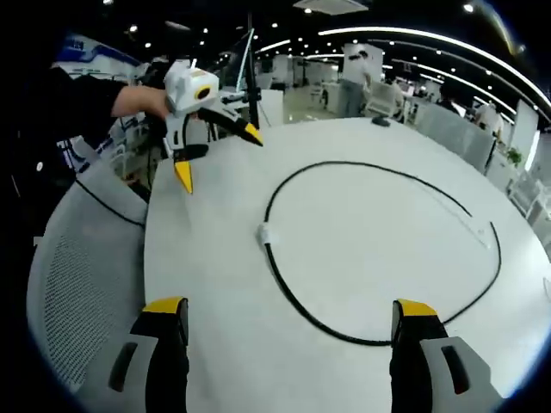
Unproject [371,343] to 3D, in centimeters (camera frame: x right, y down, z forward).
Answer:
(9.6, 14.0, 14.0)

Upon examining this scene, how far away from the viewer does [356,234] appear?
258 millimetres

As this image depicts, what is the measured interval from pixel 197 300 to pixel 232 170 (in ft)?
0.952

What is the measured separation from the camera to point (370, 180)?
371 mm

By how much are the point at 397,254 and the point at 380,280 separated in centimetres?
5.7

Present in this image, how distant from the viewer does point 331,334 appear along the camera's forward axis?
0.156m

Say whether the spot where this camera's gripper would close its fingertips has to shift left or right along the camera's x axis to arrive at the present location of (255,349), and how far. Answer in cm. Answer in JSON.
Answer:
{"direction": "left", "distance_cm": 3.1}

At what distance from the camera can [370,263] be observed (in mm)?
219

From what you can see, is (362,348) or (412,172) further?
(412,172)

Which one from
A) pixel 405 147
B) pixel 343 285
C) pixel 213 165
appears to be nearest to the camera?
pixel 343 285

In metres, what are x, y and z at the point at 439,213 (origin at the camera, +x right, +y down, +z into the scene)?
(0.348, 0.002, 0.292)

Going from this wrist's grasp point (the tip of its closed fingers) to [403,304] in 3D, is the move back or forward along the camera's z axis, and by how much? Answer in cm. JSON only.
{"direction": "back", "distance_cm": 4.2}

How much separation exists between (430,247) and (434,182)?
284mm

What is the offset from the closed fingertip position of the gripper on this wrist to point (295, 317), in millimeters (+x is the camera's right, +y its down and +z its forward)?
(11, 50, 47)

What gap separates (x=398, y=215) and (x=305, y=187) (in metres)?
0.187

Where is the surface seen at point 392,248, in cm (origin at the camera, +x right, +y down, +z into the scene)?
(16.6, 5.3, 23.6)

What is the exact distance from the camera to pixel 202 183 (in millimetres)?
357

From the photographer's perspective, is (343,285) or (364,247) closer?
(343,285)

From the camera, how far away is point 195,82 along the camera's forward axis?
0.179m

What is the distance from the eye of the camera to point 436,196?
33.8cm

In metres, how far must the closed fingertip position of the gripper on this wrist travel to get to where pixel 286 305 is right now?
0.070

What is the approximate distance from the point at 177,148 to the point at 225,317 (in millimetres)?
228

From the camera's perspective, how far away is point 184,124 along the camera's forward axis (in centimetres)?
22.9

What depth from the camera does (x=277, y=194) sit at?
1.072 feet

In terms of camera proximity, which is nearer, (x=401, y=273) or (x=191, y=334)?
(x=191, y=334)

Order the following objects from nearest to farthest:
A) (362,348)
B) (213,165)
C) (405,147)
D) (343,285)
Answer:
(362,348) → (343,285) → (213,165) → (405,147)

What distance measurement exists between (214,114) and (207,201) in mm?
158
